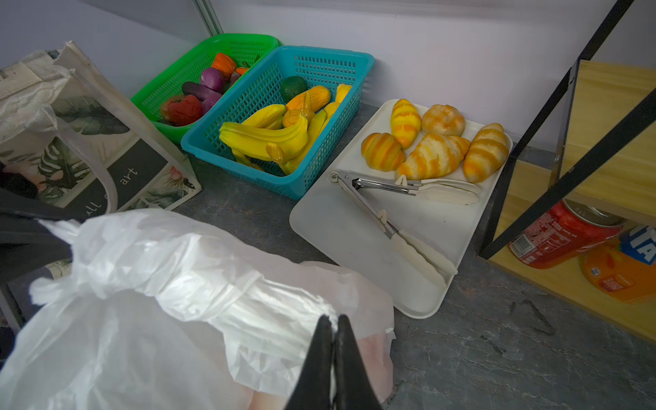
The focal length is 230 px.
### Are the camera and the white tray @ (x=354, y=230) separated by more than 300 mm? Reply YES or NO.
YES.

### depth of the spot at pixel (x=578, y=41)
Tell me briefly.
Roughly 341 mm.

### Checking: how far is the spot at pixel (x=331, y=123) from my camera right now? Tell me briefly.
388 mm, roughly.

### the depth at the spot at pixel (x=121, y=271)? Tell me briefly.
That's 104 mm.

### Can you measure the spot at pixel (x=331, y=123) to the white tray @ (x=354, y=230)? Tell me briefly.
Approximately 173 mm.

